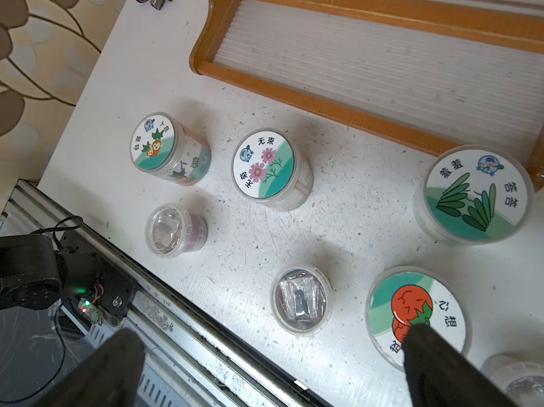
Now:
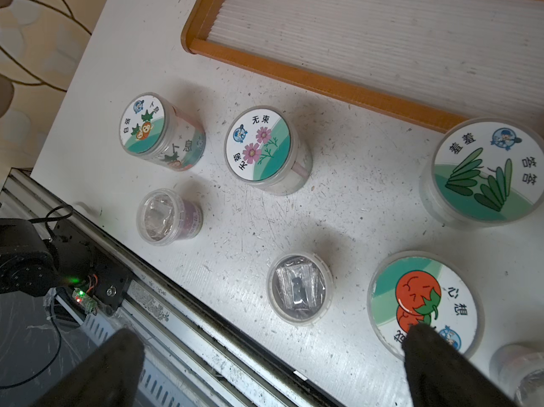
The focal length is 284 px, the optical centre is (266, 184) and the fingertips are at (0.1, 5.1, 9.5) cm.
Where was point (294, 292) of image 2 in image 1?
[296, 304]
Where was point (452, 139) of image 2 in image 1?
[442, 164]
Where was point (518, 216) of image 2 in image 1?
[502, 236]
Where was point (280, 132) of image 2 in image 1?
[284, 153]
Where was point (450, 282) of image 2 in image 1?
[441, 295]
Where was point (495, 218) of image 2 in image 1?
[481, 238]
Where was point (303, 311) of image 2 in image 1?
[305, 323]
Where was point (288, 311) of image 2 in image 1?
[291, 322]
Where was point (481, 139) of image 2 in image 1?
[468, 165]
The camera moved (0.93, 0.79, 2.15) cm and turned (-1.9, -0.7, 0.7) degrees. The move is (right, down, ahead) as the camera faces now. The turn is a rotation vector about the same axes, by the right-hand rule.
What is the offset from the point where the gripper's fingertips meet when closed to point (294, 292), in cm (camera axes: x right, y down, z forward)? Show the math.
Match in image 1: (296, 304)
Lens distortion: small
Without the rotation = (296, 304) rotated by (1.9, 0.7, -0.7) degrees = (300, 293)
Shift in x = 300 − 294 = 6 px, too small to triangulate
Estimated depth ≈ 29.0 cm
Right of the camera ≈ 2.8 cm
Down from the camera ≈ 10.3 cm
From the fingertips = (right, down, depth) − fingertips = (2.8, 10.3, 29.0) − (0.1, 5.1, 9.5) = (2.7, 5.2, 19.5) cm
Between the fingers? no
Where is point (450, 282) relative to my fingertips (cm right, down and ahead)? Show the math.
Match in image 1: (441, 295)
Lens distortion: small
Without the rotation = (441, 295) rotated by (1.9, 0.7, -0.7) degrees = (445, 283)
Shift in x = 445 − 450 = -5 px, too small to triangulate
Estimated depth ≈ 22.1 cm
Right of the camera ≈ 14.3 cm
Down from the camera ≈ 7.1 cm
From the fingertips = (right, down, depth) − fingertips = (14.3, 7.1, 22.1) − (0.1, 5.1, 9.5) = (14.2, 2.0, 12.6) cm
Between the fingers? no
